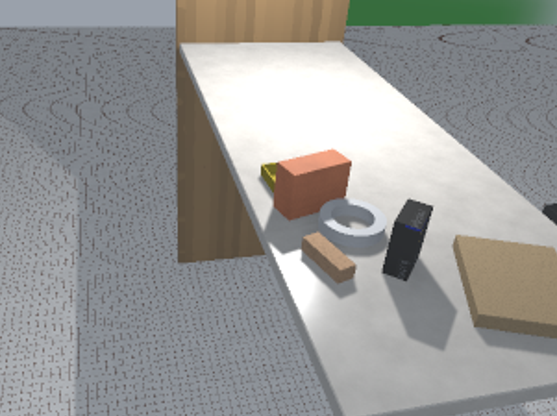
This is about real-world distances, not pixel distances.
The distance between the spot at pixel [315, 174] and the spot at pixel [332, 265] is 181 mm.
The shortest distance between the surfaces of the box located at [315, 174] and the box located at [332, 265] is 78 mm.
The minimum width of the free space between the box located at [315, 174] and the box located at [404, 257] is 145 mm.
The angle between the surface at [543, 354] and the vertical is 90 degrees.
